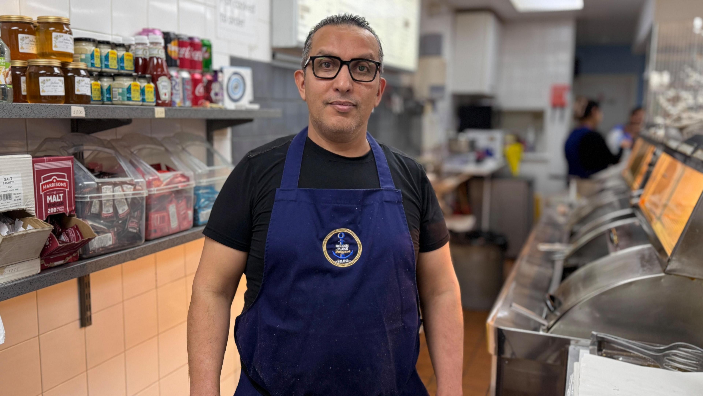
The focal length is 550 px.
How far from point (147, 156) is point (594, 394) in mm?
1727

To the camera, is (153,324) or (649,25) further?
(649,25)

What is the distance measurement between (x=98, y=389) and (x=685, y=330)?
78.0 inches

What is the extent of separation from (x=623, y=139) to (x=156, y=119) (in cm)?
638

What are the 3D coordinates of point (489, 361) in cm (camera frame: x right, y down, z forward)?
(97, 114, 381)

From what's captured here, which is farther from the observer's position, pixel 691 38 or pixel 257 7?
pixel 691 38

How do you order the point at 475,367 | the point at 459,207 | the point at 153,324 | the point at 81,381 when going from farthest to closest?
the point at 459,207
the point at 475,367
the point at 153,324
the point at 81,381

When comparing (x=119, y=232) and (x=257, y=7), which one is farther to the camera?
(x=257, y=7)

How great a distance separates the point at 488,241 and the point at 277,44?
110 inches

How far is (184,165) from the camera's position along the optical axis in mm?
2184

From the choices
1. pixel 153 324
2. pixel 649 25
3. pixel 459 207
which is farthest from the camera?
pixel 459 207

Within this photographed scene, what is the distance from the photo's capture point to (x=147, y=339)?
7.30 feet

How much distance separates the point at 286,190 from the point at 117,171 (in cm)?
72

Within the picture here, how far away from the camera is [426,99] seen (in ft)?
20.9

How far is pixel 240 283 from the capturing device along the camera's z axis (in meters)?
2.83

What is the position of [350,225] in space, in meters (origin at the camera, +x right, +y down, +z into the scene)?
(0.00, 0.07, 1.44)

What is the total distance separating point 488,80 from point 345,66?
6.17 m

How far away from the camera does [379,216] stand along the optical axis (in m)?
1.48

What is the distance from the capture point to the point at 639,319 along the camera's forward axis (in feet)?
5.65

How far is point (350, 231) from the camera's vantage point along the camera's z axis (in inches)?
56.4

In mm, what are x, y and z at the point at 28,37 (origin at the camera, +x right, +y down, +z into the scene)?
(-880, -436, 1487)

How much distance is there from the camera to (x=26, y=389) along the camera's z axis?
5.63ft

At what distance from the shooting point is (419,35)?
691 centimetres
